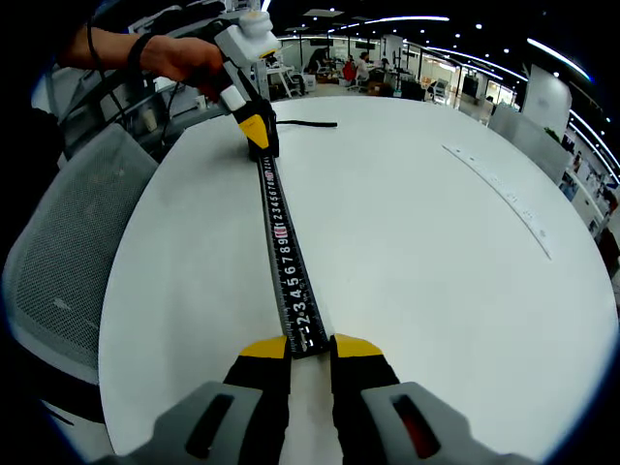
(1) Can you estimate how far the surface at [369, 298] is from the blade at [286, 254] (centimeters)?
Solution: 7.2
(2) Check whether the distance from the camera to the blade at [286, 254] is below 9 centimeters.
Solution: no
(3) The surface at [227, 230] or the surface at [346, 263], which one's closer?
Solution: surface at [346, 263]
